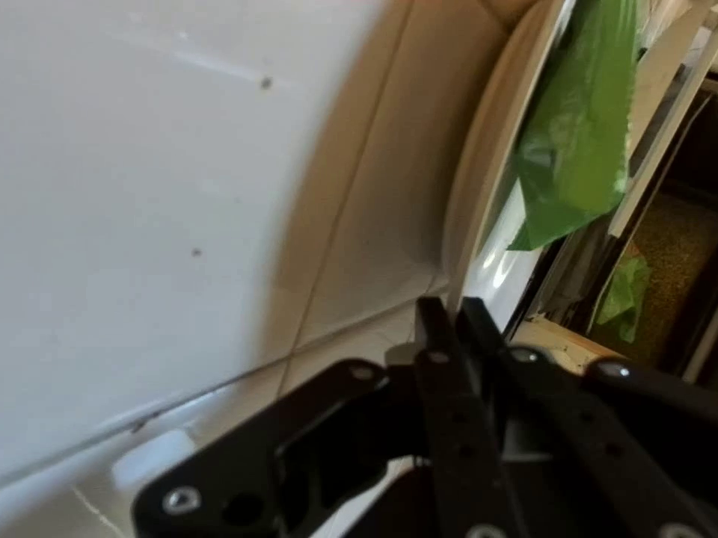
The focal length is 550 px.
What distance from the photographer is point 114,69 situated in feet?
0.234

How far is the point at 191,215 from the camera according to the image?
93 millimetres

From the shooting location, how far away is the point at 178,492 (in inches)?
3.42

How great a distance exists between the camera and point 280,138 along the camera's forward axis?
0.341ft

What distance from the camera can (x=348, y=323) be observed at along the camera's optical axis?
0.581 feet

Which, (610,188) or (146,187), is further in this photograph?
(610,188)

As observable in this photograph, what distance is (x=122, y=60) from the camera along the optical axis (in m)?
0.072

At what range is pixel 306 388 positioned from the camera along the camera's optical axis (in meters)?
0.116

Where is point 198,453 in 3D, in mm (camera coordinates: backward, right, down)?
(-96, -28, 33)

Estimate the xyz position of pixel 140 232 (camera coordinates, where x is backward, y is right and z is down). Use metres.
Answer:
(-0.085, -0.034, -0.006)

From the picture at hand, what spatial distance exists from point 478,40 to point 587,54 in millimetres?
34

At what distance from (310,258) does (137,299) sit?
52 millimetres

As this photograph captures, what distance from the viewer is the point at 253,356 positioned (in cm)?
13.3

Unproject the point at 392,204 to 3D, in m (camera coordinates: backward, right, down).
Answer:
(-0.163, 0.010, -0.019)

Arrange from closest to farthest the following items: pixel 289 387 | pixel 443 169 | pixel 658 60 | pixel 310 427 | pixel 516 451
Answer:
pixel 310 427
pixel 516 451
pixel 289 387
pixel 443 169
pixel 658 60

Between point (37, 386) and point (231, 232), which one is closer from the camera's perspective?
point (37, 386)

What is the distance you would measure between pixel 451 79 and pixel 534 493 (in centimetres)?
11.4

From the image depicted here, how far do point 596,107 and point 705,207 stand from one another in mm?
657

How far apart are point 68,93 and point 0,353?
36 millimetres

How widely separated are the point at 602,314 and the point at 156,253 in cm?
52.6

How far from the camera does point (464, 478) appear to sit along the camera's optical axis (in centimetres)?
8.3

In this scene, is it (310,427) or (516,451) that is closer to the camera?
(310,427)

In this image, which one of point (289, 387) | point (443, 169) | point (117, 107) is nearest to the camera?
point (117, 107)
